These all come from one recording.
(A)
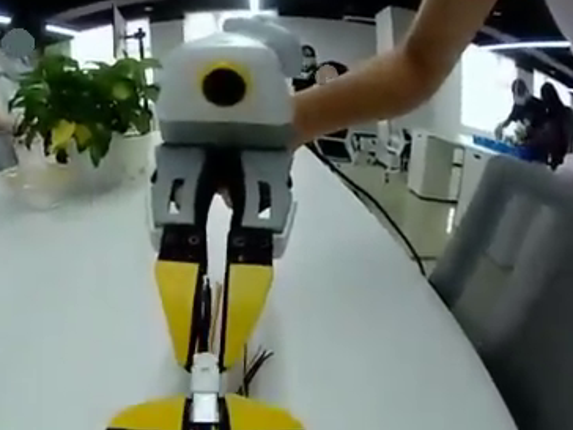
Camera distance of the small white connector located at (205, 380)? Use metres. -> 0.117
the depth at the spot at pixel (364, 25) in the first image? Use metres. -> 5.306
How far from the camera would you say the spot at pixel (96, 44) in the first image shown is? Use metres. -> 4.714
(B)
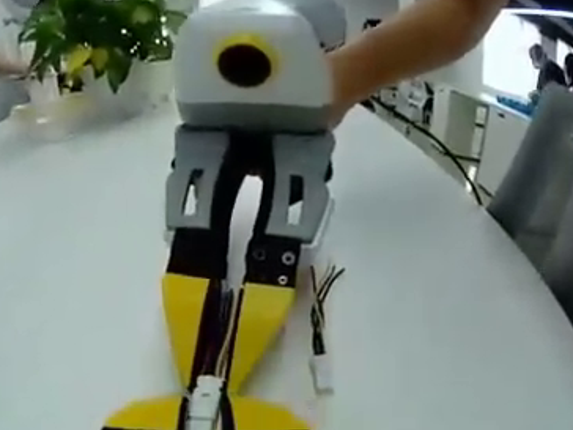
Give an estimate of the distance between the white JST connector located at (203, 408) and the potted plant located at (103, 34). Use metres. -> 0.628
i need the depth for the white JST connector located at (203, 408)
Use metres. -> 0.107
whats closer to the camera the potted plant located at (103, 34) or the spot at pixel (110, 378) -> spot at pixel (110, 378)
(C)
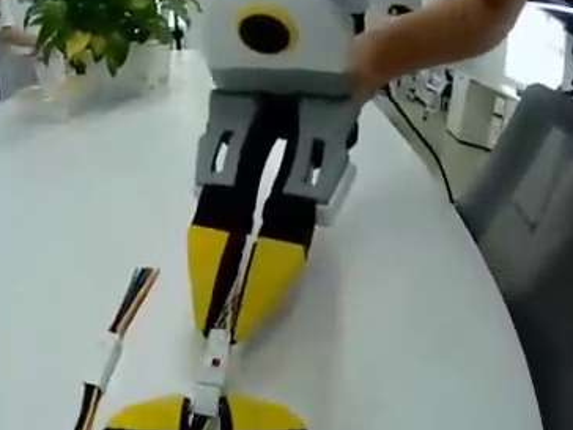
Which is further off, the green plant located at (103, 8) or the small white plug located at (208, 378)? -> green plant
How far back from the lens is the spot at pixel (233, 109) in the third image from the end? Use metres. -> 0.177
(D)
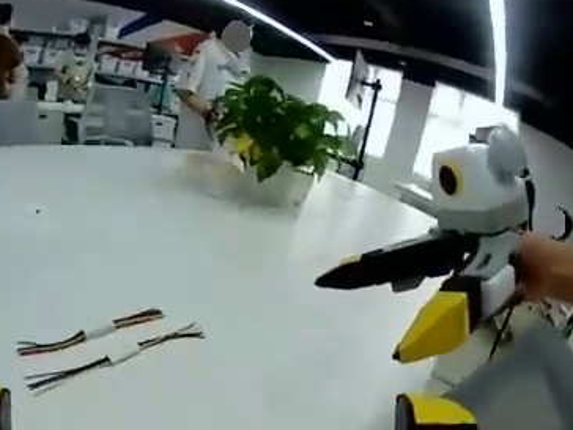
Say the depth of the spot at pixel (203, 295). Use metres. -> 0.390
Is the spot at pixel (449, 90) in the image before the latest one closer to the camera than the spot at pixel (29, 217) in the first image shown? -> No
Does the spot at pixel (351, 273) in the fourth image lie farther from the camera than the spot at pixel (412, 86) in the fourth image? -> No
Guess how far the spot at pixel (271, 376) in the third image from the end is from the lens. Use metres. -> 0.138
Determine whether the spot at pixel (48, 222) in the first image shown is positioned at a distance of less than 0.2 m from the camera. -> No
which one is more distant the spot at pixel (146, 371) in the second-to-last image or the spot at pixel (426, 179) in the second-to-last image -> spot at pixel (426, 179) in the second-to-last image
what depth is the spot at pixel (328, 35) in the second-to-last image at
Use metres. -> 0.136
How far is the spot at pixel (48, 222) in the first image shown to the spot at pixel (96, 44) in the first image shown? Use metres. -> 6.017
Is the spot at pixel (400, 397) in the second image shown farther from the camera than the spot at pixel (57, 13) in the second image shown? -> No
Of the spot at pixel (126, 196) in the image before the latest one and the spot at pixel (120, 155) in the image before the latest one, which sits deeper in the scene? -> spot at pixel (120, 155) in the image before the latest one
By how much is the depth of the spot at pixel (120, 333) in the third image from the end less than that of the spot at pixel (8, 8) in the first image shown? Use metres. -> 2.869
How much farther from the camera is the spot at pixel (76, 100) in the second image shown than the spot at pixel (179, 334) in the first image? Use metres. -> 0.384
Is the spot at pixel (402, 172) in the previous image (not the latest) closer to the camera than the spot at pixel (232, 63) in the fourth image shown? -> Yes
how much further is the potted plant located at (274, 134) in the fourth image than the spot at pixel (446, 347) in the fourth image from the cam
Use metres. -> 0.662
